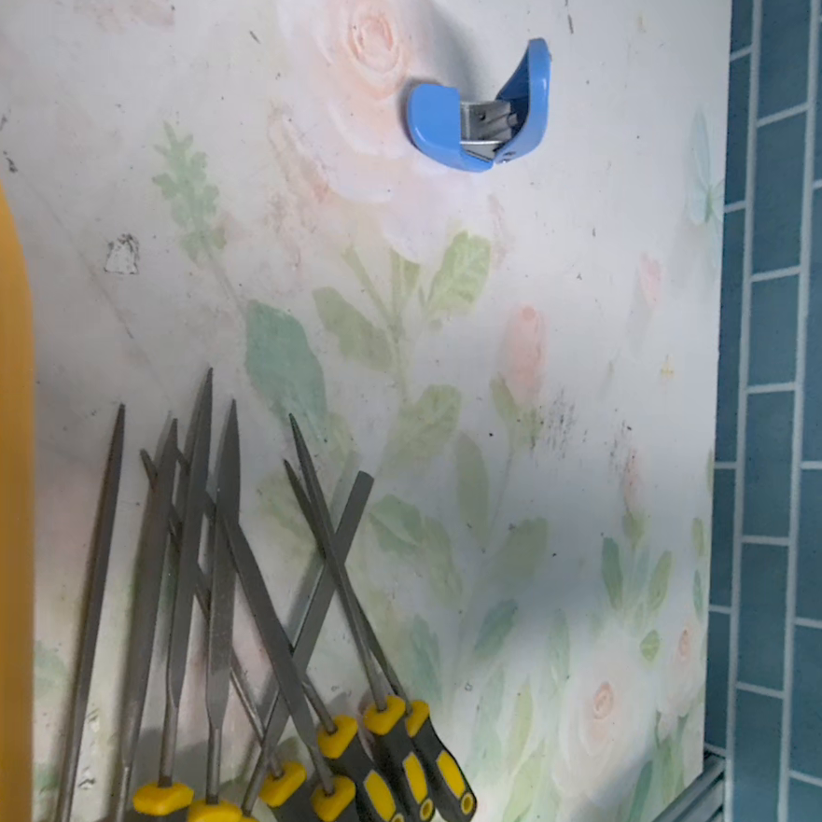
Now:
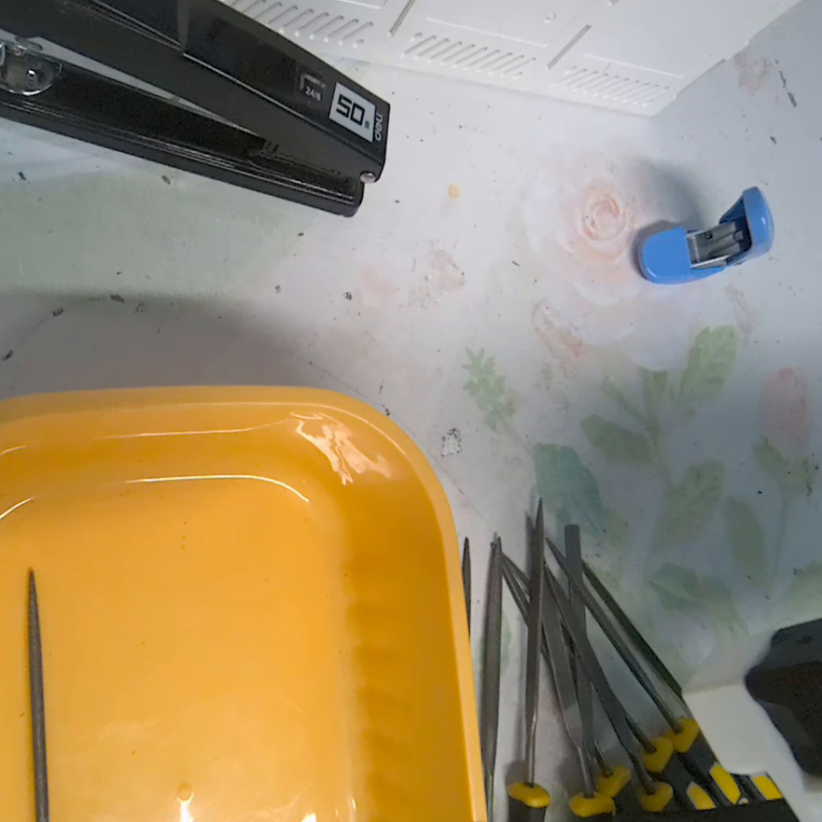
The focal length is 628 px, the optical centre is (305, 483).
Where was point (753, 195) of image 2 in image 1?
[537, 52]
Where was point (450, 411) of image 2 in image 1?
[126, 206]
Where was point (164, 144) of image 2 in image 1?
out of view
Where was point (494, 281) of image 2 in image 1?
[221, 46]
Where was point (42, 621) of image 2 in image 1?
out of view
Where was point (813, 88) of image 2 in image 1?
[589, 26]
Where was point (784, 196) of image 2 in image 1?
[552, 124]
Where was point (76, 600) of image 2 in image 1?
out of view
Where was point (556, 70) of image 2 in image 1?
out of view
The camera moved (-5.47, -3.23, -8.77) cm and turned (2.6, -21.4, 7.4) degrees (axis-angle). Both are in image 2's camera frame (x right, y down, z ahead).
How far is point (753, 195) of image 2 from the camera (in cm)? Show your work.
Match in image 1: (537, 52)
Lens distortion: small, but non-square pixels can throw off triangulation
Estimated depth ≈ 27.5 cm
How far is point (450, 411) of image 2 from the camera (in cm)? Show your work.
Match in image 1: (126, 206)
Lens distortion: small, but non-square pixels can throw off triangulation
Estimated depth ≈ 27.6 cm
